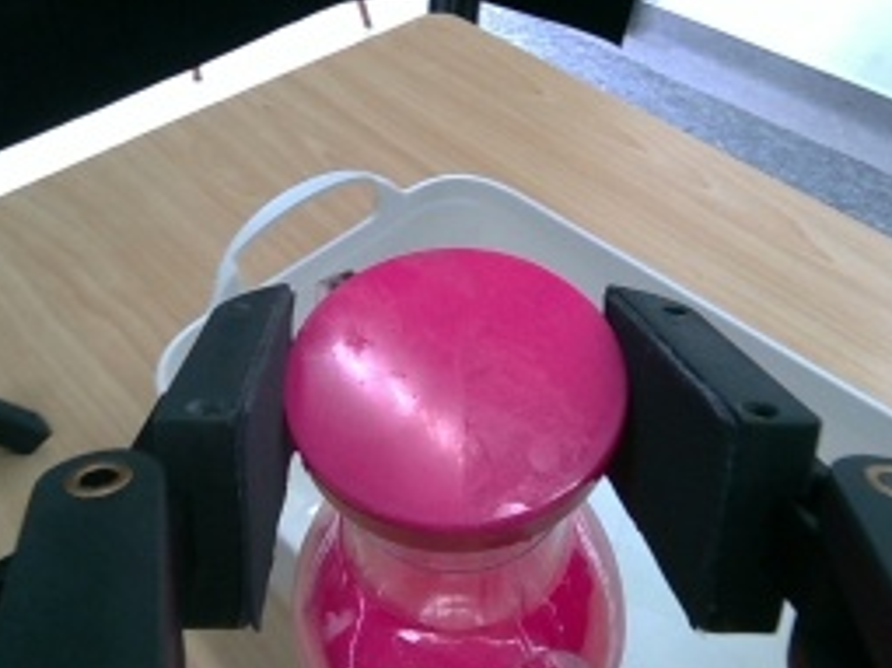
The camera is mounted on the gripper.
<question>Tell me the width of the smooth pink cap in the real world. Answer in inches.</question>
<answer>1.4</answer>
